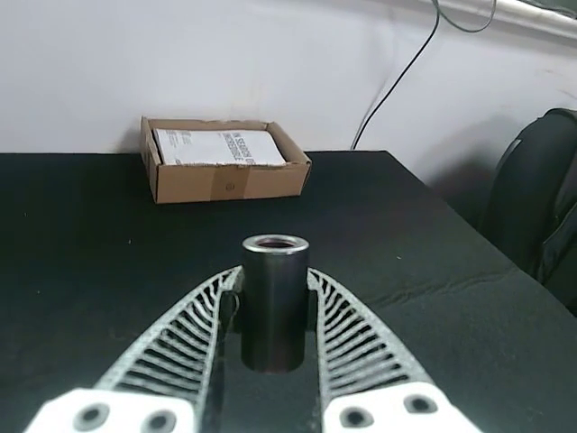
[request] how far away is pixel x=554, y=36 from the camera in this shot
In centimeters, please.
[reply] 78.9 centimeters or so.
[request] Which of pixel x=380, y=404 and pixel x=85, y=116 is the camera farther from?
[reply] Pixel x=85, y=116.
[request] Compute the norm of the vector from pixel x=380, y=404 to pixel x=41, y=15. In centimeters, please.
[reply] approx 48.5 centimeters
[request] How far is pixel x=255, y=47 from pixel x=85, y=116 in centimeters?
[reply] It comes to 22.6 centimeters.
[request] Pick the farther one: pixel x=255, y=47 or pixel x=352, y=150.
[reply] Probably pixel x=352, y=150.
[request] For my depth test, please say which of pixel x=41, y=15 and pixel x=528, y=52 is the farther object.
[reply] Pixel x=528, y=52, by depth.
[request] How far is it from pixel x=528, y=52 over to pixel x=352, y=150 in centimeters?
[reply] That's roughly 40.4 centimeters.
